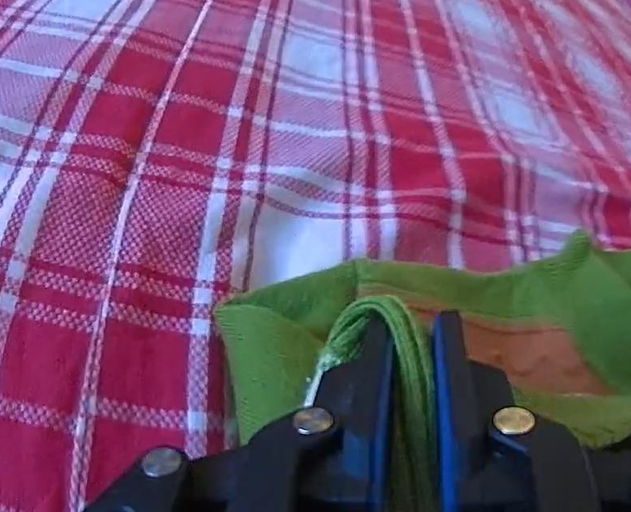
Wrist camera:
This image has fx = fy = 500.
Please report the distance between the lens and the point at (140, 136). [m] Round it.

0.22 metres

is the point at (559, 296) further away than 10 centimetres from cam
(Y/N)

Y

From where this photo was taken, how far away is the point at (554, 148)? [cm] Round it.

31 centimetres

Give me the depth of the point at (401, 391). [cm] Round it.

10 centimetres

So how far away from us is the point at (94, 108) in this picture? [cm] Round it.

22 centimetres

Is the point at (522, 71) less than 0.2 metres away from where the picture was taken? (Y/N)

N

